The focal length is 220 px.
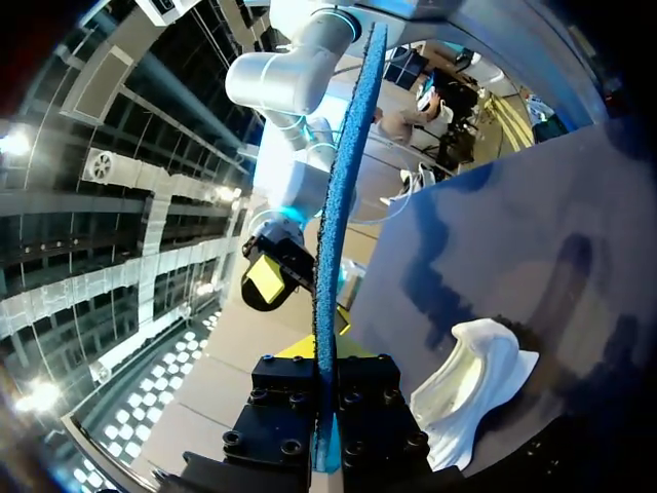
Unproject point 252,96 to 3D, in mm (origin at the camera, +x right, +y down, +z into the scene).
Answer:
(-134, -280, 301)

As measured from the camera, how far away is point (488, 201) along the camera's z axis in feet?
1.090

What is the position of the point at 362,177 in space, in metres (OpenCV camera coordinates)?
(0.372, -0.763, 2.116)

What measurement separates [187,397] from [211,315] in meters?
6.101

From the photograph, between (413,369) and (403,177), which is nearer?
(413,369)

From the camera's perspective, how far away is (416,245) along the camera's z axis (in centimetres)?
61.1

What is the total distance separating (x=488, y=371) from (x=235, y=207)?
8.541 m

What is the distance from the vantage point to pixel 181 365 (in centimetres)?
452.0

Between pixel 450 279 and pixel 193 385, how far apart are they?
248.6 centimetres

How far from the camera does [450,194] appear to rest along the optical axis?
491 mm

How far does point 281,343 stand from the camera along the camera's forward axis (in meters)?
2.521

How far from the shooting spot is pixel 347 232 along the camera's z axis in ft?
7.726

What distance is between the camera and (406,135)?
5.357 feet

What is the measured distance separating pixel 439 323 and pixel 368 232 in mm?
2004

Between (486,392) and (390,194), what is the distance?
2.188 m

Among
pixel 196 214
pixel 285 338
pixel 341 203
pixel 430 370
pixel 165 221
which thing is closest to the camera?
pixel 341 203

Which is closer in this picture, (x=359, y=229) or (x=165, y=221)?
(x=359, y=229)

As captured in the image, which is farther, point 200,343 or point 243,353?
point 200,343

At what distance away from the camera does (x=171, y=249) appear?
526.9 cm

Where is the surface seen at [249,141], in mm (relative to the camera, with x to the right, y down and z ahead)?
(-2761, -3983, 6774)

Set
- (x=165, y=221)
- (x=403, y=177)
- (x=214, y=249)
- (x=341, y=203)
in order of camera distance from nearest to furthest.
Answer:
(x=341, y=203), (x=403, y=177), (x=165, y=221), (x=214, y=249)

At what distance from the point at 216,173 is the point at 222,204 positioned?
1313 mm

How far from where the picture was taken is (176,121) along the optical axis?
3764 mm
